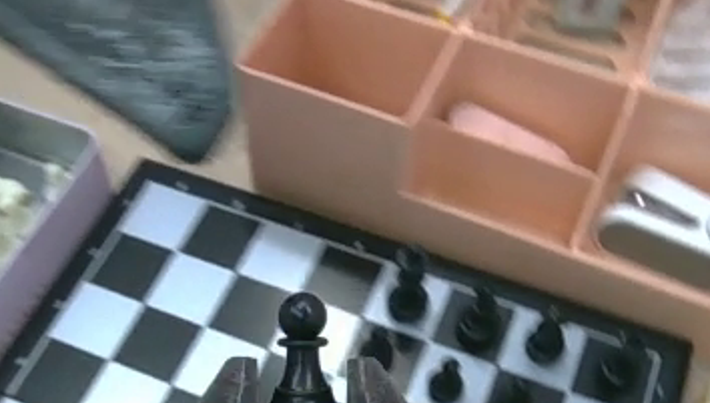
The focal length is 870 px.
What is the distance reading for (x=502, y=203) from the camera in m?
0.420

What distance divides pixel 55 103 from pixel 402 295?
0.238m

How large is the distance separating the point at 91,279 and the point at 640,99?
0.846 feet

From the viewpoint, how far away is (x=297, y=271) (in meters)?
0.404

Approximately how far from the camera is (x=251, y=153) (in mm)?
428

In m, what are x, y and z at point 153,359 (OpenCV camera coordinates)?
(-0.089, 0.070, 0.374)

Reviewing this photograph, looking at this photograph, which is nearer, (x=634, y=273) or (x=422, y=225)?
(x=634, y=273)

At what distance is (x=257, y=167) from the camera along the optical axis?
43.3cm

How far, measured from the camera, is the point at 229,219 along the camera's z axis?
422 millimetres

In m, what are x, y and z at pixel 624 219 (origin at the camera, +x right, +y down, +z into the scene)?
(0.116, 0.008, 0.382)

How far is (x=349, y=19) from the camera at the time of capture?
421mm

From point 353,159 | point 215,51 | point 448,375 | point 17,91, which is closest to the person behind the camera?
point 215,51

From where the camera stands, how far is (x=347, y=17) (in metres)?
0.420

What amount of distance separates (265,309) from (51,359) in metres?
0.097

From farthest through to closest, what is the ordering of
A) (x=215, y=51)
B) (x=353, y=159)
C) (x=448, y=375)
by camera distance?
(x=353, y=159) > (x=448, y=375) > (x=215, y=51)

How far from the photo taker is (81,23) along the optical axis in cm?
12.2

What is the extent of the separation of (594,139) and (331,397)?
296 mm

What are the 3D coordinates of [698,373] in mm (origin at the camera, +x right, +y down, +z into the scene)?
(154, 78, 393)

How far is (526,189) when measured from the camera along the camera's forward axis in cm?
40.6

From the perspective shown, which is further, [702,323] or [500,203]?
[500,203]

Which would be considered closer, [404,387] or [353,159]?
[404,387]

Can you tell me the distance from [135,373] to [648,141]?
24.9 cm

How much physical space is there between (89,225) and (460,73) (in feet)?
0.626
